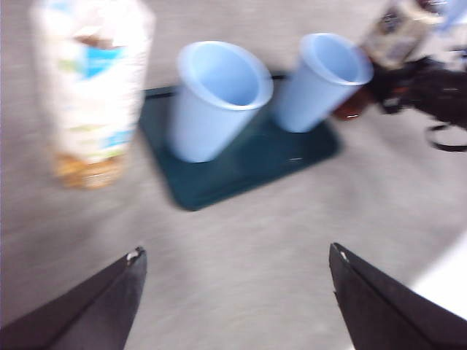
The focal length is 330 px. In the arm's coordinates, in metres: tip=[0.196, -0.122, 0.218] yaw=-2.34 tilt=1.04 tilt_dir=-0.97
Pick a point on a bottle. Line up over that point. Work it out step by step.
Bottle: at (93, 43)
Where the gripper would land: below the picture
Gap right in the picture: about -0.083 m
Gap up in the picture: about 0.124 m
Picture right, in the arm's axes = (cos(yaw), sin(yaw)) = (cos(-2.34), sin(-2.34)) = (-0.696, -0.718)
Picture up, in the arm's axes = (-sin(yaw), cos(yaw)) = (0.718, -0.696)
Move = gap right * picture right + gap up * picture up = -0.083 * (-0.696, -0.718) + 0.124 * (0.718, -0.696) = (0.147, -0.027) m
Goal = tip + move = (0.196, -0.122) + (0.147, -0.027) = (0.343, -0.149) m
Distance to move = sqrt(0.147^2 + (-0.027)^2) = 0.149 m
Already lined up (within 0.02 m)? 0.149 >= 0.02, so no
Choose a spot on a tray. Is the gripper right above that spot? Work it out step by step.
Tray: at (265, 153)
Where the gripper would land: below the picture
Gap right in the picture: about 0.096 m
Gap up in the picture: about 0.228 m
Picture right, in the arm's axes = (cos(yaw), sin(yaw)) = (cos(-2.34), sin(-2.34)) = (-0.696, -0.718)
Picture up, in the arm's axes = (-sin(yaw), cos(yaw)) = (0.718, -0.696)
Move = gap right * picture right + gap up * picture up = 0.096 * (-0.696, -0.718) + 0.228 * (0.718, -0.696) = (0.097, -0.228) m
Goal = tip + move = (0.196, -0.122) + (0.097, -0.228) = (0.293, -0.350) m
Distance to move = sqrt(0.097^2 + (-0.228)^2) = 0.248 m
Lined up (within 0.02 m)? 0.248 >= 0.02, so no
